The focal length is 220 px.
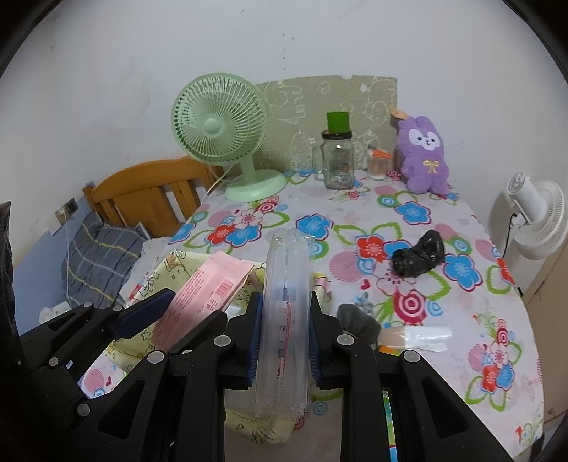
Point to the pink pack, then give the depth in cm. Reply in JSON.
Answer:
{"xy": [202, 295], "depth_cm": 13.9}

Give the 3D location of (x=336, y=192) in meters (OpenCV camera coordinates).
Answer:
(0.128, -0.121, 0.496)

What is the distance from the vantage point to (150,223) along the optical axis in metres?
0.887

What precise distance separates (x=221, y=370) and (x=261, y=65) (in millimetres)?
648

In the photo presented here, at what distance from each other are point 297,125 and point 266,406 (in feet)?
2.041

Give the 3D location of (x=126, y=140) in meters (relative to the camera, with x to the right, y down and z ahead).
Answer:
(-0.635, -0.418, 0.650)

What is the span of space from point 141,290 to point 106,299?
689 millimetres

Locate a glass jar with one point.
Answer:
(337, 160)

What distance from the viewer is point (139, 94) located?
1.700 feet

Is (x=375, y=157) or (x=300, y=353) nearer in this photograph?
(x=300, y=353)

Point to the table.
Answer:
(489,313)

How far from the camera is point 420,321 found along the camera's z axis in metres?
0.223

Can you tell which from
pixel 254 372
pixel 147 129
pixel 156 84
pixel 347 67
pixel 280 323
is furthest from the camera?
pixel 147 129

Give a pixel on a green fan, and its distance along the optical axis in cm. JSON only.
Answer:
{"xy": [220, 128], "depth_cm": 37.3}

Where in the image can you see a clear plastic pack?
(284, 319)

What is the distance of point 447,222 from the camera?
1.143 ft

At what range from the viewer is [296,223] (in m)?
0.424

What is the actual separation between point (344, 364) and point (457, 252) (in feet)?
1.173

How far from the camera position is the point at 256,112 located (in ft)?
1.207

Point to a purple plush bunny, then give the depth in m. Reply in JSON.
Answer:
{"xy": [424, 152], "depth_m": 0.404}

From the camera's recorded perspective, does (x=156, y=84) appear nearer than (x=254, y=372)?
No

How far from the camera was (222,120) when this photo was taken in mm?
362

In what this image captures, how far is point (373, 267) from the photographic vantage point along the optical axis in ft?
1.000
